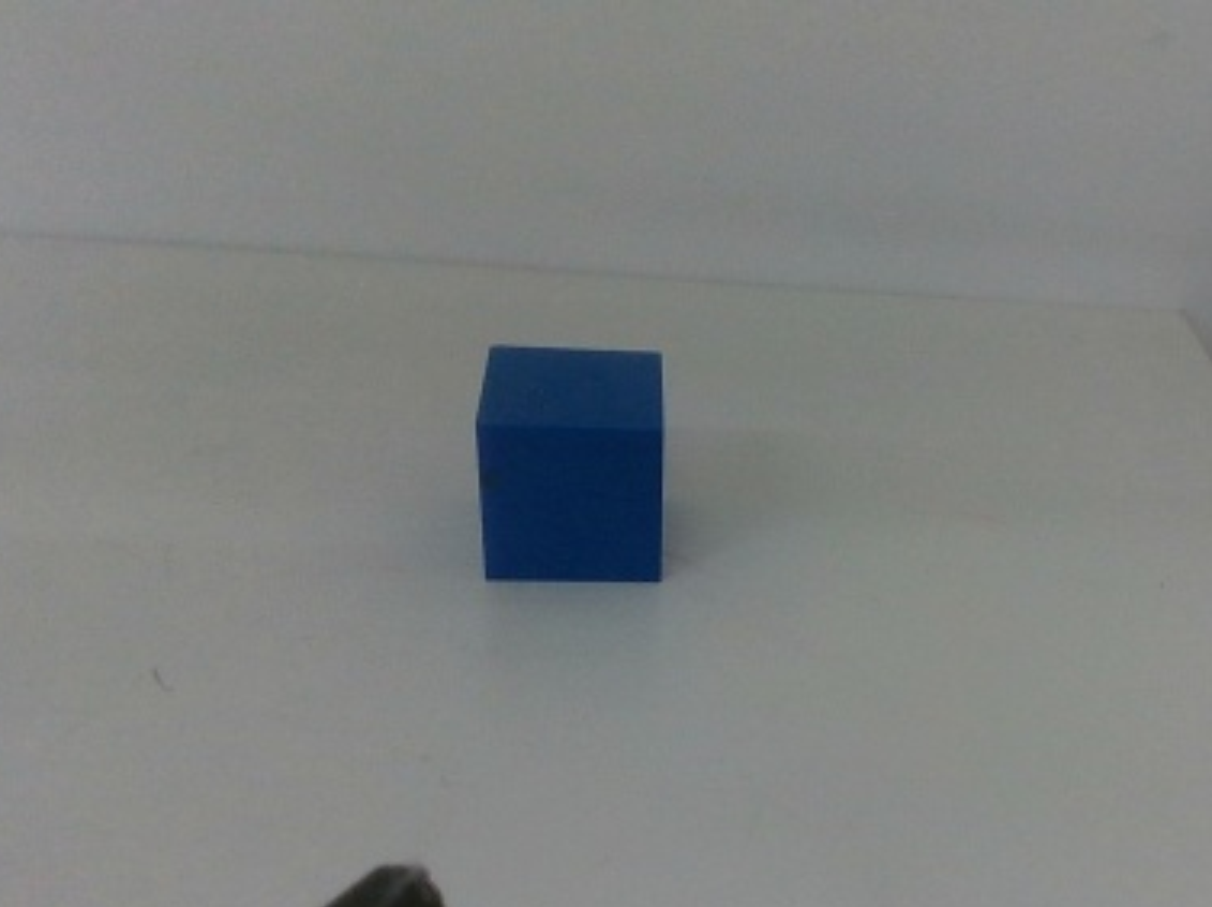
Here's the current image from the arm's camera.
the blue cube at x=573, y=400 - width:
2.0 inches.
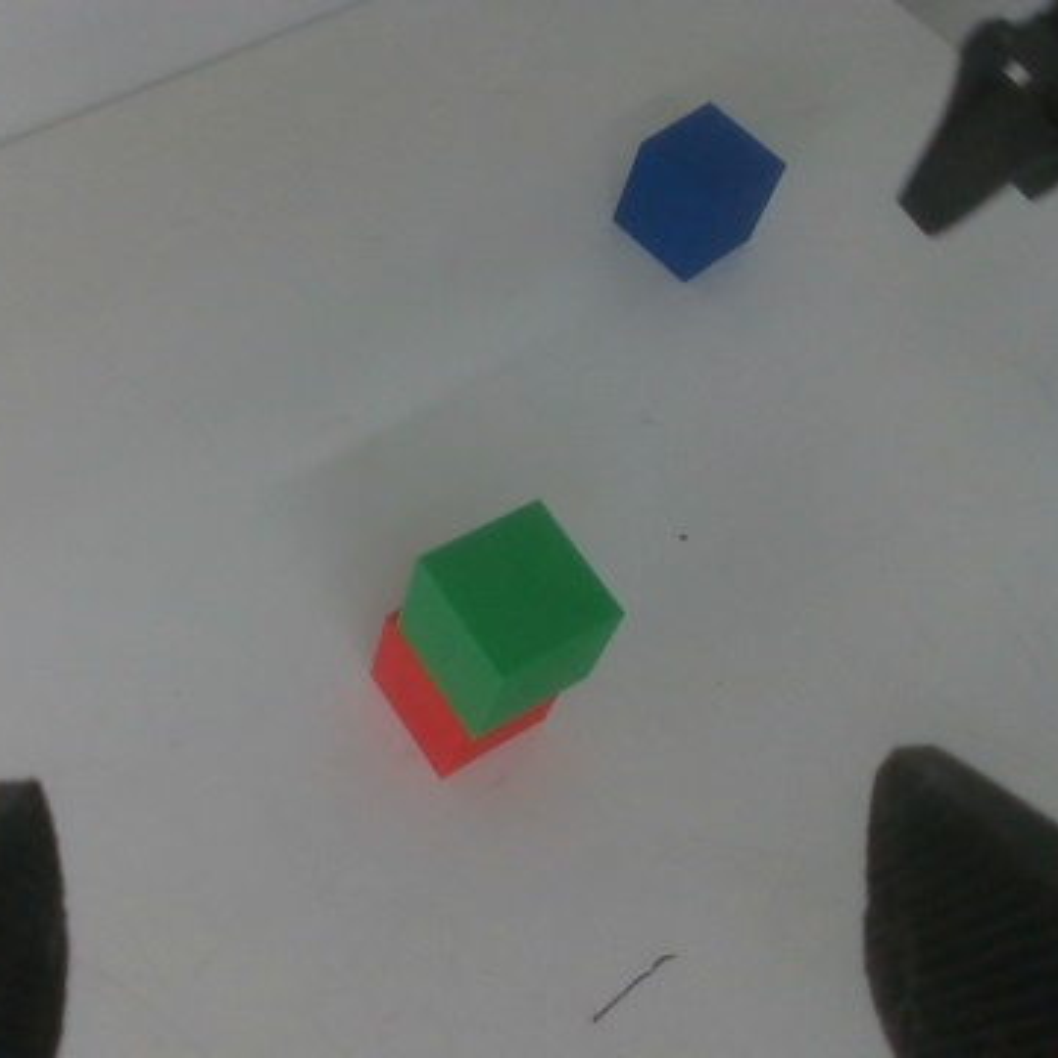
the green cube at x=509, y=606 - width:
2.6 inches.
